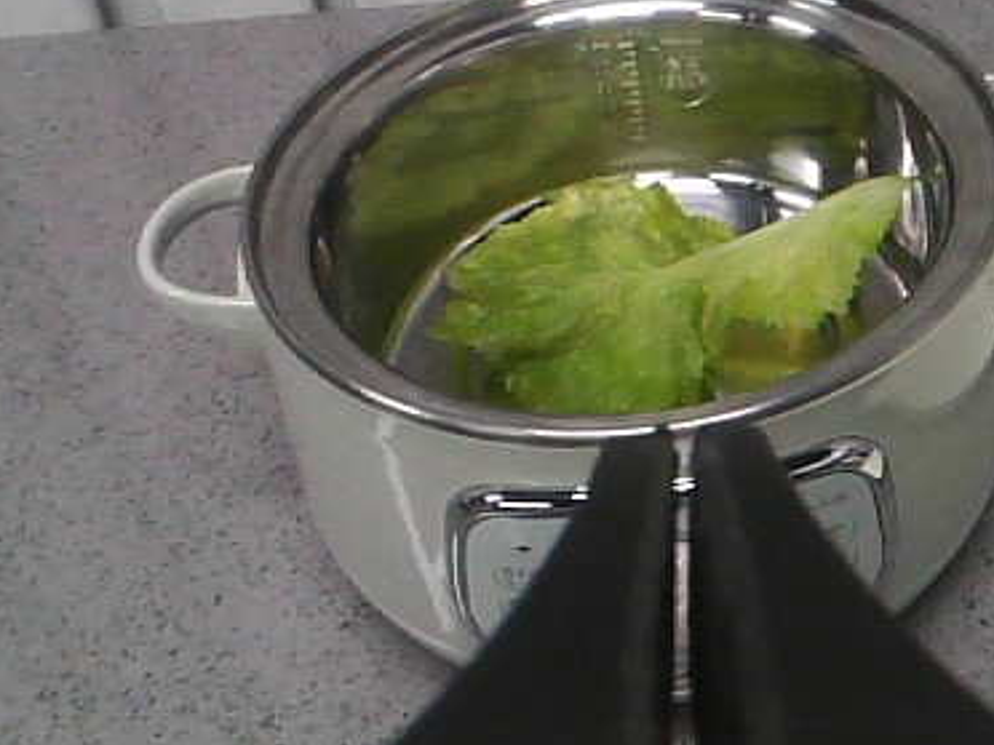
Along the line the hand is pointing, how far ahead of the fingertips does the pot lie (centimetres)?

Around 37.6 centimeters forward.

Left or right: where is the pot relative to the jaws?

The pot? right.

